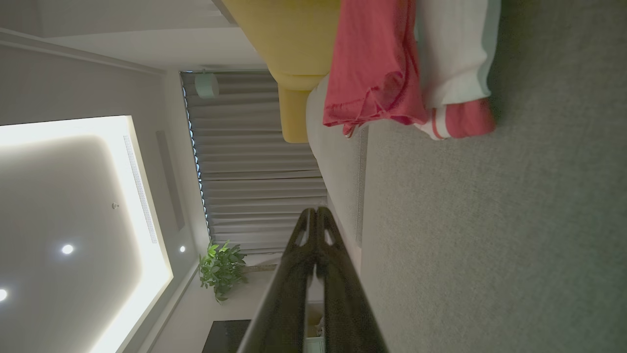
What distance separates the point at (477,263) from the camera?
0.15 m
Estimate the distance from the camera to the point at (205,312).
3.14 m
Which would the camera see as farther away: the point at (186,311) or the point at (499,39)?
The point at (186,311)
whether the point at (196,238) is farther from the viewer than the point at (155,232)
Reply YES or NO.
YES
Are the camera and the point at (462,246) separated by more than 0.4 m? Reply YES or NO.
NO
